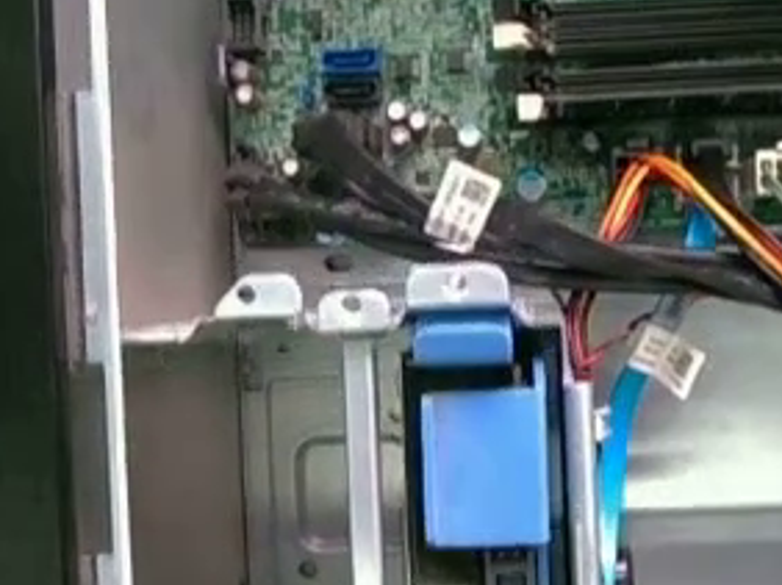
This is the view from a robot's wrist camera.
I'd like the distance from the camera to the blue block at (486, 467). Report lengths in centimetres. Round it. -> Roughly 19 cm from the viewpoint.
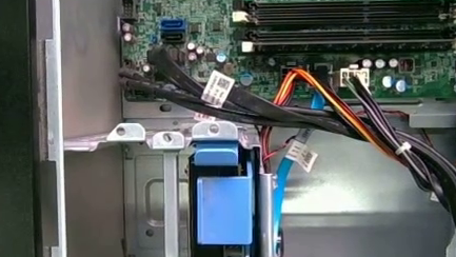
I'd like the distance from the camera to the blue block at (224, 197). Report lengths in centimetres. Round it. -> Roughly 16 cm from the viewpoint.
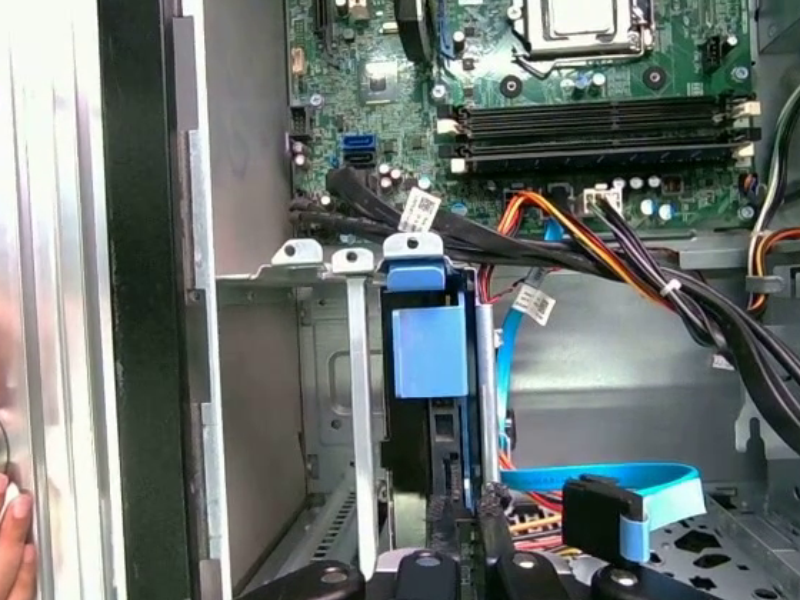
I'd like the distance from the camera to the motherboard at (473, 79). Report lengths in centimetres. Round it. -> Roughly 30 cm from the viewpoint.
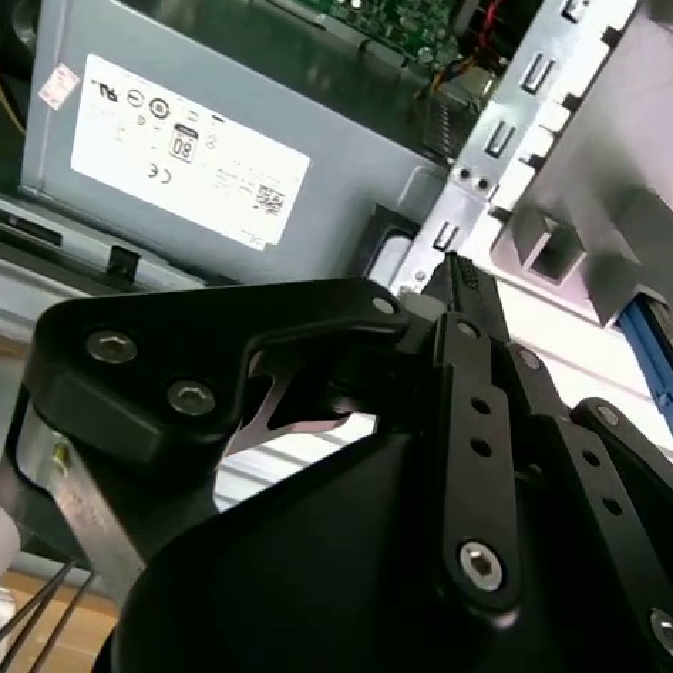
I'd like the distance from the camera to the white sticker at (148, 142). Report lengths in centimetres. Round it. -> Roughly 20 cm from the viewpoint.
